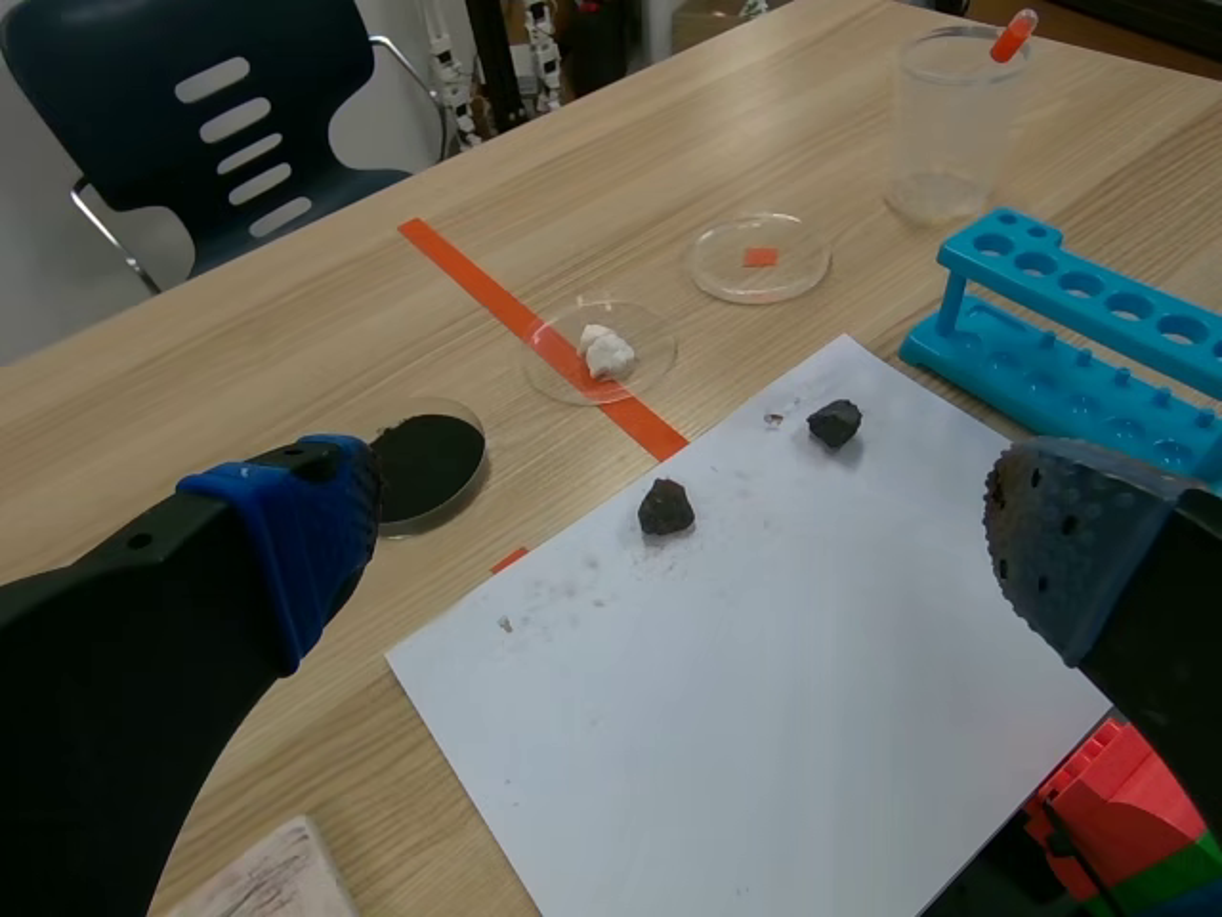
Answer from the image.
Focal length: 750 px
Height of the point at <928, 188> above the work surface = 2.1 centimeters
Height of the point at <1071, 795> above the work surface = 2.1 centimeters
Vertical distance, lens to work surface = 29.5 centimeters
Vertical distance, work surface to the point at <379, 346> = 0.0 centimeters
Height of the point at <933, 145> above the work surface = 5.0 centimeters
